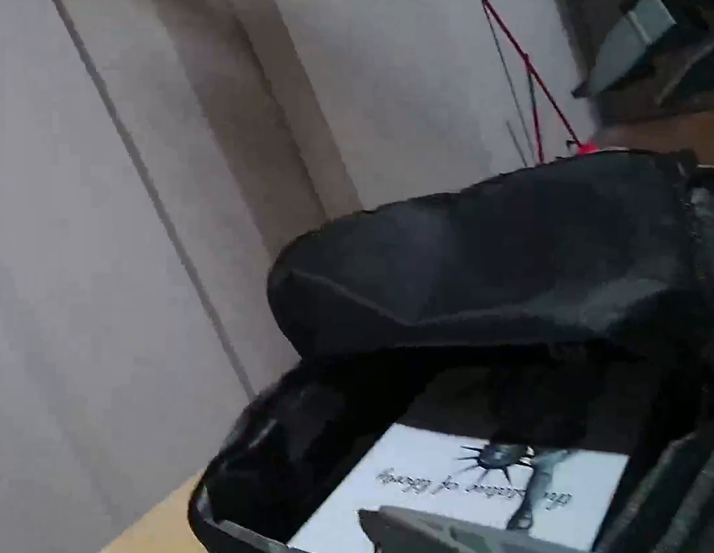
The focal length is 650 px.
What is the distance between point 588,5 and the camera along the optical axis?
3.99 meters

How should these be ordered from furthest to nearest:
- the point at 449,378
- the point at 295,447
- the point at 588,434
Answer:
1. the point at 449,378
2. the point at 295,447
3. the point at 588,434

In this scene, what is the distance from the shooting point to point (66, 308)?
1541mm

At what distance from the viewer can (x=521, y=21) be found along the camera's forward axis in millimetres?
3766

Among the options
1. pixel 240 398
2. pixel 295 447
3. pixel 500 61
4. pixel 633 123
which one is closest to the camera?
pixel 295 447

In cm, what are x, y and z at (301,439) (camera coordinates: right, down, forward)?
(-3.6, 12.3, 49.3)

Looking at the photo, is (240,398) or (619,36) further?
(240,398)

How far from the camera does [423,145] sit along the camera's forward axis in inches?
105.01

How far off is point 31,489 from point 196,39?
5.100ft

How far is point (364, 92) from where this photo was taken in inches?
96.30

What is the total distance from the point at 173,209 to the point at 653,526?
1901 millimetres

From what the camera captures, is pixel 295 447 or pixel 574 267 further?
pixel 295 447

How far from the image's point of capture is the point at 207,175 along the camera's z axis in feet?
7.01

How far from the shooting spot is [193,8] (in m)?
2.16

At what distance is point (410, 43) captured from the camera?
105.48 inches

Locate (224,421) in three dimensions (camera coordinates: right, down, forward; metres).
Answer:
(-0.369, 0.428, 1.874)

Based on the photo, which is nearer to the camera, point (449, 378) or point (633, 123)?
point (449, 378)

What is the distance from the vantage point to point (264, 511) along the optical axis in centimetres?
44.7

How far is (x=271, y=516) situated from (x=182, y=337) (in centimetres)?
140.6

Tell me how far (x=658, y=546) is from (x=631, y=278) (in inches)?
5.22

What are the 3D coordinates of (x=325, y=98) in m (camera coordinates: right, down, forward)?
(-0.090, -0.618, 2.295)

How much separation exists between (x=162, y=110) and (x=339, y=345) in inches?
69.75

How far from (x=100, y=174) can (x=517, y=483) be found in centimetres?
151.6
